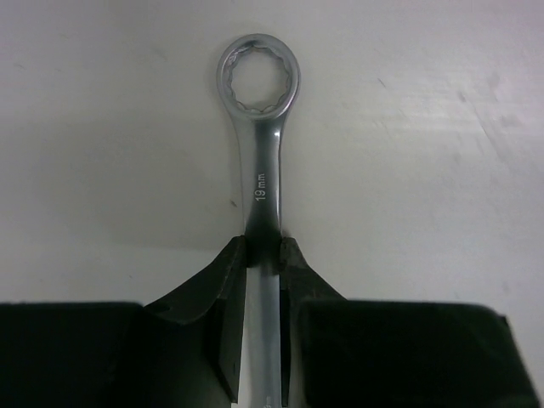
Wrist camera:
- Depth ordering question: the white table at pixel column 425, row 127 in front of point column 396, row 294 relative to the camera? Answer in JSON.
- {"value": true}
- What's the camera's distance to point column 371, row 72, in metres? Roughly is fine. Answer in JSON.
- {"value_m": 0.13}
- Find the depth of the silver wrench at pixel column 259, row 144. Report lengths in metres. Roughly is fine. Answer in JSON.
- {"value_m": 0.13}
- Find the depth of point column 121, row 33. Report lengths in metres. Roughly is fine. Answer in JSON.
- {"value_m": 0.13}
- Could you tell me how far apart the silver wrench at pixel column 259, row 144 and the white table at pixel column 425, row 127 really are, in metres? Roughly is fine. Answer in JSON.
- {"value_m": 0.07}
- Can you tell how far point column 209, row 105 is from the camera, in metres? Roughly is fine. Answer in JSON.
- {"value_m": 0.14}
